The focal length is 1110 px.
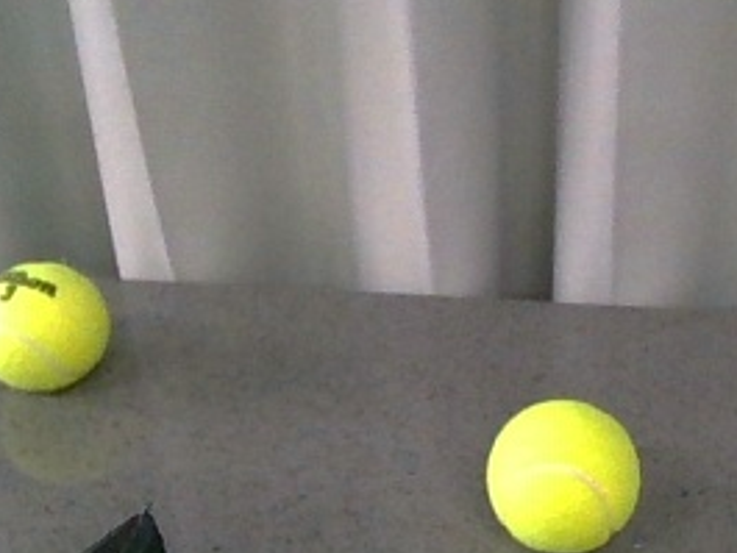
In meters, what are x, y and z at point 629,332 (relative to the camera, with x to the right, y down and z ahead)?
(0.156, 0.033, 0.647)

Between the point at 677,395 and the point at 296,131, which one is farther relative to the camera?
the point at 296,131

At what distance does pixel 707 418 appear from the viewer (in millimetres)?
565

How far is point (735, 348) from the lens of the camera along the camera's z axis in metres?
0.624

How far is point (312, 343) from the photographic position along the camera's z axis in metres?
0.660

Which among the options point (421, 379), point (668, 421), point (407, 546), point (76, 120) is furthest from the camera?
point (76, 120)

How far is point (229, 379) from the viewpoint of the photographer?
629 mm

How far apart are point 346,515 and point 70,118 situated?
1.087 feet

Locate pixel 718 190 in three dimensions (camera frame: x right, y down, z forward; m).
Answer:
(0.211, -0.052, 0.647)

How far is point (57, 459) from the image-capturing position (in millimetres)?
577

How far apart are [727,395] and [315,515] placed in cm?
23.1

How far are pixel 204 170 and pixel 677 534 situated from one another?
0.363 meters

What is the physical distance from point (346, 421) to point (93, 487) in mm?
128

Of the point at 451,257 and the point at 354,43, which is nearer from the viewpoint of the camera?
the point at 354,43

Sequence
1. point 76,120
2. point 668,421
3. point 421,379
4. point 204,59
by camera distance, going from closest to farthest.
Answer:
1. point 668,421
2. point 421,379
3. point 204,59
4. point 76,120

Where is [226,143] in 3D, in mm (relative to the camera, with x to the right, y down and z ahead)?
(-84, -81, 691)

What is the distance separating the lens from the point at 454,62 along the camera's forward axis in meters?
0.621

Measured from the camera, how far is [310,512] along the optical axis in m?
0.525

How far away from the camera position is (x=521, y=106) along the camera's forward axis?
0.655 meters

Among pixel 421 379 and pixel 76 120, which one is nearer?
pixel 421 379

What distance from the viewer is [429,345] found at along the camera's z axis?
0.648 m

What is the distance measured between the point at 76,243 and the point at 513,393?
0.330 metres

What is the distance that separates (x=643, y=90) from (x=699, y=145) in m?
0.056
